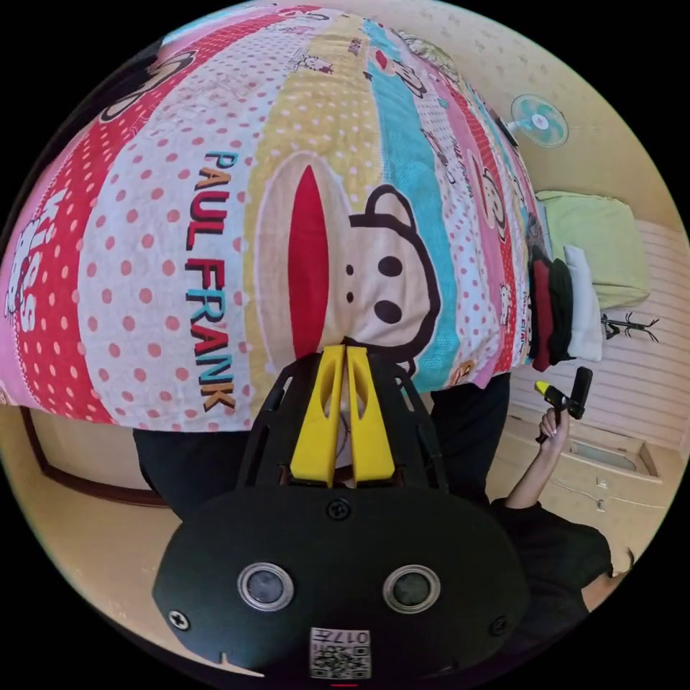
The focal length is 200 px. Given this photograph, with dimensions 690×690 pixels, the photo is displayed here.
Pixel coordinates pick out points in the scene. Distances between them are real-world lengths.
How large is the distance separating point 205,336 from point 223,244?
0.050 m

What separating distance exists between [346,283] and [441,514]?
0.129 metres

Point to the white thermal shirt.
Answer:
(583, 305)

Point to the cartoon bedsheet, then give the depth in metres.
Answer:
(215, 236), 0.084 metres

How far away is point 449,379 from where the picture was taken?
22.6cm

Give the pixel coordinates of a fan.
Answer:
[539,121]

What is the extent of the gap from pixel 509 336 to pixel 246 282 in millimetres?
434

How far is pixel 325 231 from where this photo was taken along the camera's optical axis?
118mm

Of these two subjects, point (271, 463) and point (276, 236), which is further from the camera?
point (276, 236)

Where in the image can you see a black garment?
[560,310]

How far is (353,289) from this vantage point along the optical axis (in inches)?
5.21

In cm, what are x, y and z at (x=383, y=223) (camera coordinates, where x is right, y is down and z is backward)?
(2.6, -9.8, -13.5)

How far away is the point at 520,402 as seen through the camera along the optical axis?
172.6 centimetres

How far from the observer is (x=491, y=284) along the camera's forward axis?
9.85 inches

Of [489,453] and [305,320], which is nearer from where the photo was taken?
[305,320]

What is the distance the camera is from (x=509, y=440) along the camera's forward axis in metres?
1.123

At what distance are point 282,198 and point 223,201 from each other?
0.035 meters

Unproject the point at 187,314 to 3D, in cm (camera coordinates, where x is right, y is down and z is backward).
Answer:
(-8.6, -2.1, -8.6)

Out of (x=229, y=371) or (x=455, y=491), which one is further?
(x=455, y=491)

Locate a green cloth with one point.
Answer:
(596,244)

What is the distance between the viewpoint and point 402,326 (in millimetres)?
159

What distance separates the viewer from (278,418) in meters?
0.078
